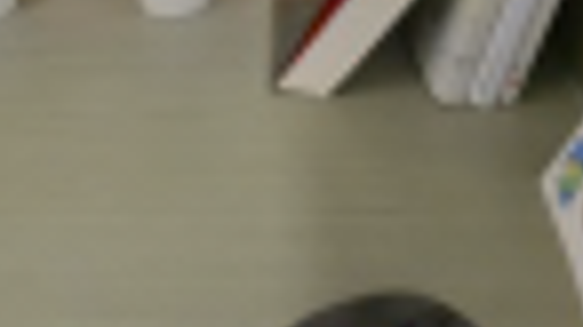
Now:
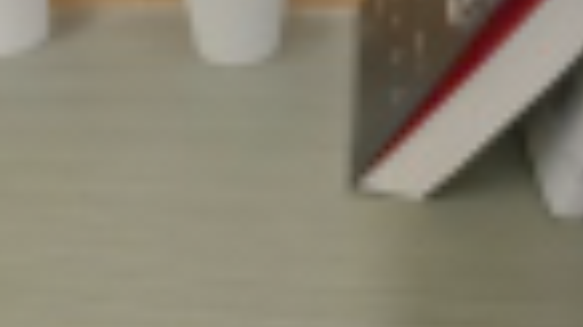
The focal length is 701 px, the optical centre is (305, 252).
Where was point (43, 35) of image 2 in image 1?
[12, 6]
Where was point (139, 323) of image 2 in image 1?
[107, 190]
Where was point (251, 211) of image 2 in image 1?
[192, 112]
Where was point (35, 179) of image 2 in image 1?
[15, 106]
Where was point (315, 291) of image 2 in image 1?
[246, 160]
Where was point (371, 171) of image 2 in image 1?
[283, 75]
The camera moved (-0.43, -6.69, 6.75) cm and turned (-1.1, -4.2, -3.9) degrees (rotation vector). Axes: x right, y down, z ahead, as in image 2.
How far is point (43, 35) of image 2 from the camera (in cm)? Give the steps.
In image 1: (12, 6)
Lens distortion: too large to triangulate
Depth: about 40.4 cm
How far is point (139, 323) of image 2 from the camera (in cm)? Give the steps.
In image 1: (107, 190)
Lens distortion: small
With the camera's turn undone = (107, 190) rotated by (1.1, 4.2, 3.9) degrees = (166, 166)
Parallax in y = 166 - 323 = -157 px
Pixels from centre = 166 - 252 = -86 px
Depth = (focal length * move down - pixels from centre * move ahead) / parallax = (701 * (-6.69) - (-86) * 6.75) / (-157) = (-4689.69 - (-580.5)) / (-157) = -4109.19 / (-157) = 26.2 cm
